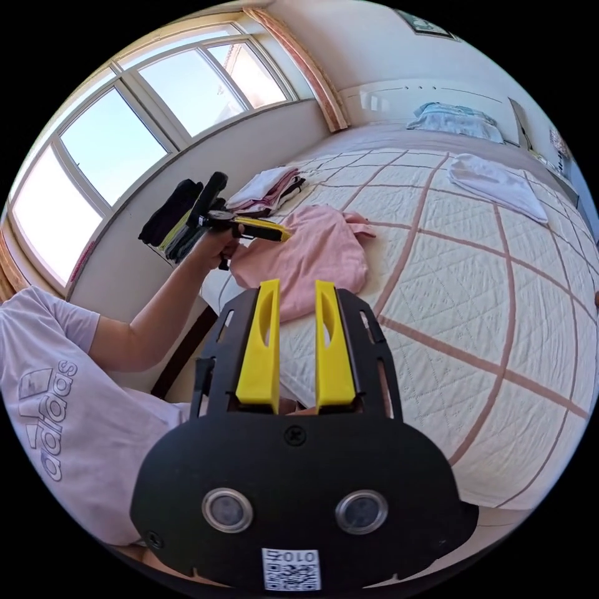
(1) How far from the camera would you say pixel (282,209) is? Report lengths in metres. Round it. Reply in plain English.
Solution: About 0.61m from the camera.
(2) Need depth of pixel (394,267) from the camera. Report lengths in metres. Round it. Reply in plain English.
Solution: About 0.27m.
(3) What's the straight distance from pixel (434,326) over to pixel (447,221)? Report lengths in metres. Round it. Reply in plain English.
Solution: I'd say 0.26m.
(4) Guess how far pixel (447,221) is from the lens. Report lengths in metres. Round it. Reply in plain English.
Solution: Estimated at 0.27m.
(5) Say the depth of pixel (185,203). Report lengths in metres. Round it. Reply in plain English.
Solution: That's 0.67m.
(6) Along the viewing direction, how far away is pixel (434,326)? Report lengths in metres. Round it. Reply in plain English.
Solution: I'd estimate 0.20m.
